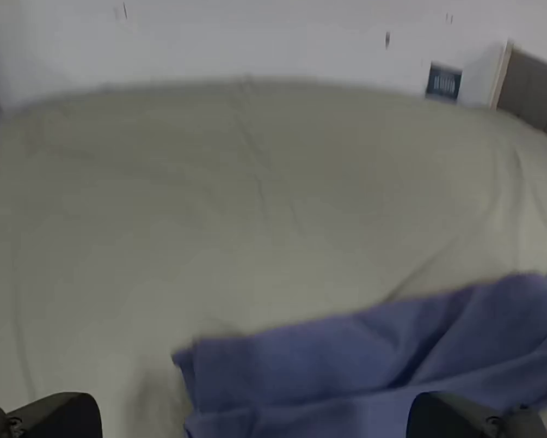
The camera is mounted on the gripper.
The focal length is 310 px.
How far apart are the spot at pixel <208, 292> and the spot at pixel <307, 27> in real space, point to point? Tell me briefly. Around 42.0 inches, point to point.
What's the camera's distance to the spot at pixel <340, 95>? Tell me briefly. 36.5 inches from the camera.
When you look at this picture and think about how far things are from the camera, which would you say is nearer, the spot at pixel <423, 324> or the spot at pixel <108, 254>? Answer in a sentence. The nearer one is the spot at pixel <423, 324>.
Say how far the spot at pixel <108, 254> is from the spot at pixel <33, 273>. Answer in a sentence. They're about 3.9 inches apart.
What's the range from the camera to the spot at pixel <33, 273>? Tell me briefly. About 11.2 inches.
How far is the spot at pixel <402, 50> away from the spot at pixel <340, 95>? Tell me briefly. Close to 17.3 inches.
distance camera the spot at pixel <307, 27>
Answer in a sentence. The spot at pixel <307, 27> sits about 39.4 inches away.
